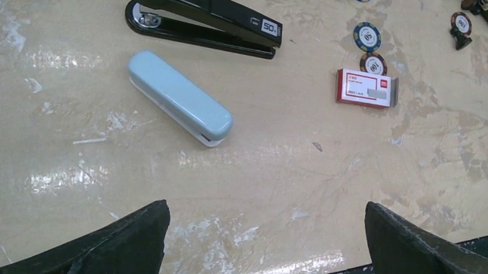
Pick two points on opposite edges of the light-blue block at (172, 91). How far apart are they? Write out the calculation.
Physical size: about 10.5 cm
Endpoints: (132, 57), (226, 136)
Size in pixels = sqrt((226 - 132)^2 + (136 - 57)^2) = 123 px
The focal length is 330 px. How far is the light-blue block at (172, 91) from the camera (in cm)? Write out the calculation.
Depth = focal length * physical size / size in pixels = 330 * 10.5 / 123 = 28.2 cm
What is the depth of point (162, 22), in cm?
32.4
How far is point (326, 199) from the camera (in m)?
0.38
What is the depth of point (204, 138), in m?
0.33
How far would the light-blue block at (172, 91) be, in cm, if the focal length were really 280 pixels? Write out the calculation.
Depth = focal length * physical size / size in pixels = 280 * 10.5 / 123 = 23.9 cm
